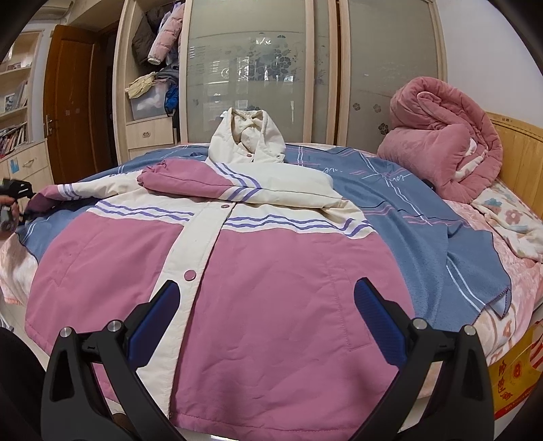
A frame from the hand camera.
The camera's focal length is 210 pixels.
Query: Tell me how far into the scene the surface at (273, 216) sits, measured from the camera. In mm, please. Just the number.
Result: 318
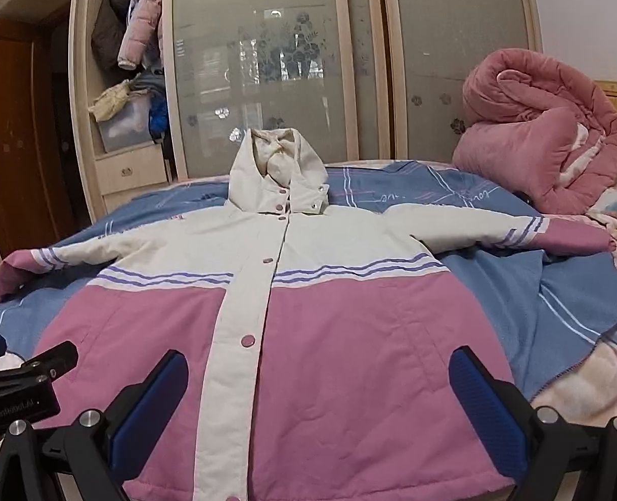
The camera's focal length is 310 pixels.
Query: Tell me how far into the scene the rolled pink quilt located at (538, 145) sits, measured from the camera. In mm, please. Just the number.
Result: 650
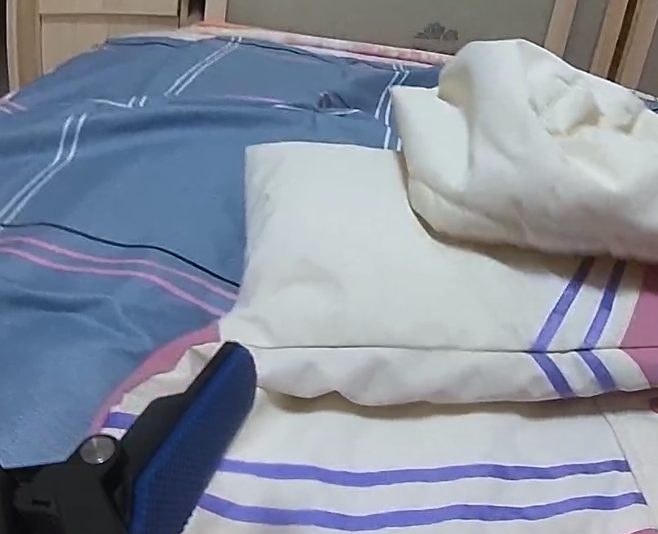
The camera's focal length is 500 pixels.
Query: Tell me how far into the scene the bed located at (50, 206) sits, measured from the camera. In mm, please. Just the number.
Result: 349
